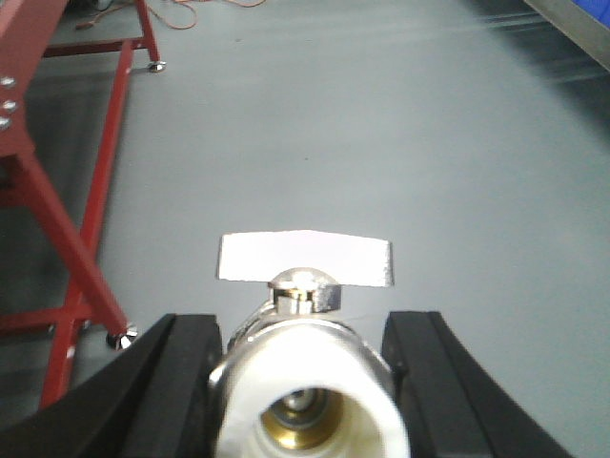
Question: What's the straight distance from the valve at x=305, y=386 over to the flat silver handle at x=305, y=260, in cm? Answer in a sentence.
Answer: Measured point to point, the valve at x=305, y=386 and the flat silver handle at x=305, y=260 are 3.3 cm apart.

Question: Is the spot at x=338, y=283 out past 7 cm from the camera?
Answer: Yes

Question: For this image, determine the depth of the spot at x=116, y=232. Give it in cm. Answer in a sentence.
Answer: Measured from the camera, the spot at x=116, y=232 is 151.3 cm away.

